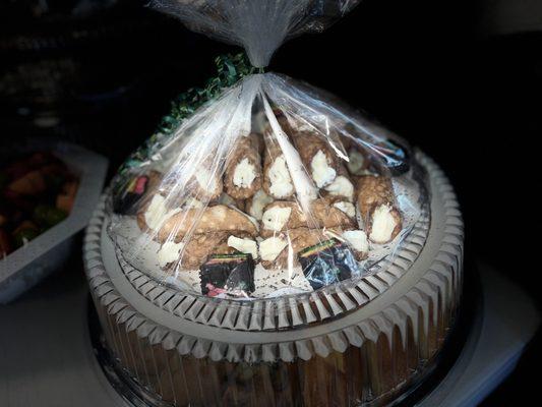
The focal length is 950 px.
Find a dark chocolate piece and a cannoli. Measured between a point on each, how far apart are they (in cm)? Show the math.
Dark chocolate piece: pixel (327, 264), depth ≈ 71.1 cm
Cannoli: pixel (206, 222), depth ≈ 75.2 cm
Offset in the image plane ≈ 9.8 cm
Depth offset = 75.2 - 71.1 = 4.1 cm
Straight-line distance = √(offset in the image plane² + depth offset²) = √(9.8² + 4.1²) = 10.6 cm
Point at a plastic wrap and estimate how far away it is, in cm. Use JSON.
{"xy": [265, 195], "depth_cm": 77.8}
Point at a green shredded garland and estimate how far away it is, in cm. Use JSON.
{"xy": [193, 103], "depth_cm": 79.5}
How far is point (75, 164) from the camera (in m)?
0.97
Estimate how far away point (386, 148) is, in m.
0.81
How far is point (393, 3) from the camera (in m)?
0.86
